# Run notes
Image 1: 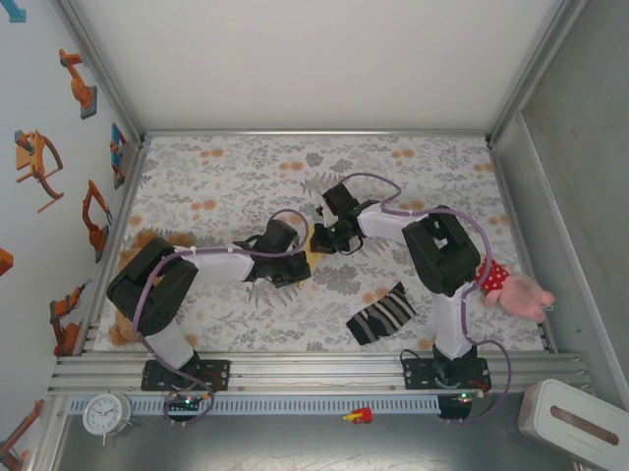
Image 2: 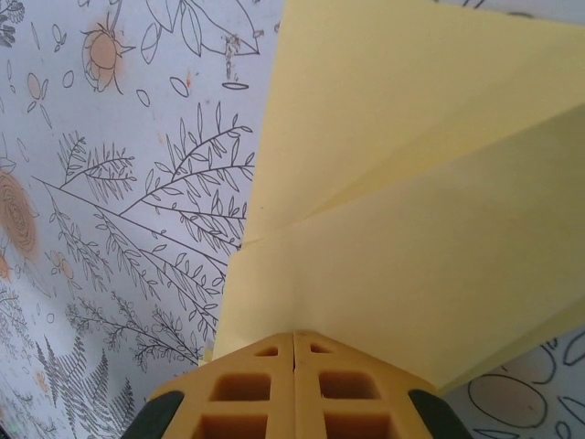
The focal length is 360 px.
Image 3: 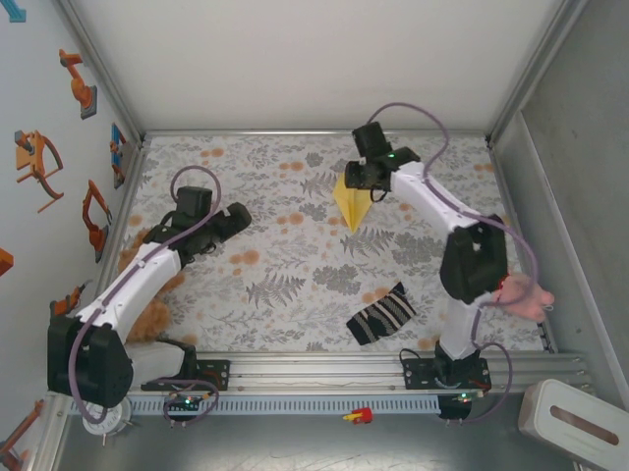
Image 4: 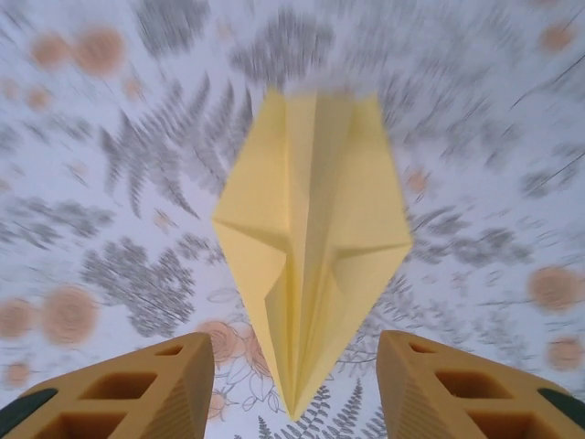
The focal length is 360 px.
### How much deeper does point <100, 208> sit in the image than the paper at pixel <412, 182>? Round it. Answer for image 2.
7 centimetres

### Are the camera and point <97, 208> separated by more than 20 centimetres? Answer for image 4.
Yes

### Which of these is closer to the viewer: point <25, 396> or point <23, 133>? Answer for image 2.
Point <23, 133>

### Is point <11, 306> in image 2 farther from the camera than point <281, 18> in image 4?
No

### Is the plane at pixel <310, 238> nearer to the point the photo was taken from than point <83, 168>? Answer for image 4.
Yes

